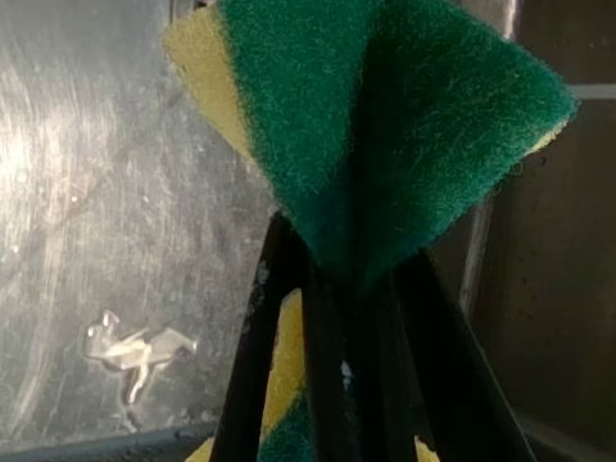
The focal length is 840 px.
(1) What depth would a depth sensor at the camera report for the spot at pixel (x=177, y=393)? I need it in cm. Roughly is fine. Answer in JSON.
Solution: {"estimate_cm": 52}
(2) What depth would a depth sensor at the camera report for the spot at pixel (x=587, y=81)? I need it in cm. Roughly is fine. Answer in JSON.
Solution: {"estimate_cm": 59}
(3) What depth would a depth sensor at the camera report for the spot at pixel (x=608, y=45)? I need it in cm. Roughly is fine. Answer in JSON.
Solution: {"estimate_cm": 58}
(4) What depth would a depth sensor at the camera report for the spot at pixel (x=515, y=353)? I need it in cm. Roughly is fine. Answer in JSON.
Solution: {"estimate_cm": 64}
